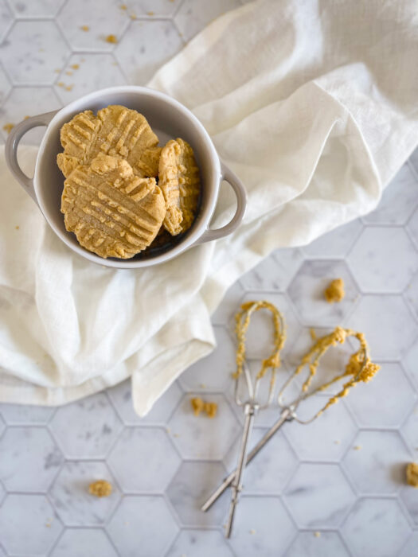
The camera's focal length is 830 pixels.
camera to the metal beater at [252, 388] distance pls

0.665 metres

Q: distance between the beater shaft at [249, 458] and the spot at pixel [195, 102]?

0.284 metres

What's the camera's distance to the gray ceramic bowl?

0.595 metres

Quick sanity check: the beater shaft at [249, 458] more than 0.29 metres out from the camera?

Yes

